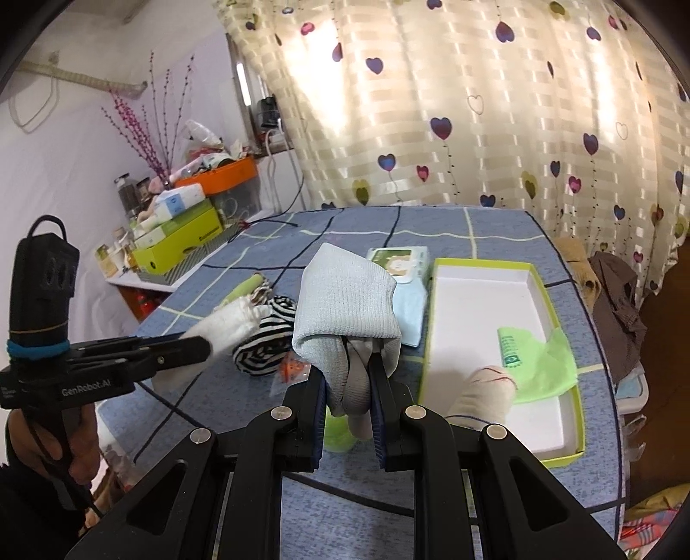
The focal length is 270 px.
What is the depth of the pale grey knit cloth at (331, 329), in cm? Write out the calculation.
Actual span ≈ 4.5 cm
Opposite edges: (294, 323), (399, 340)
Span in the image = √((399 − 294)² + (340 − 323)²) = 106 px
Depth = focal length × actual span ÷ span in the image = 270 × 4.5 ÷ 106 = 11.5 cm
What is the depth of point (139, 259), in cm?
60.9
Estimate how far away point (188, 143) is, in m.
0.697
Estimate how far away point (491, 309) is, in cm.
30.7
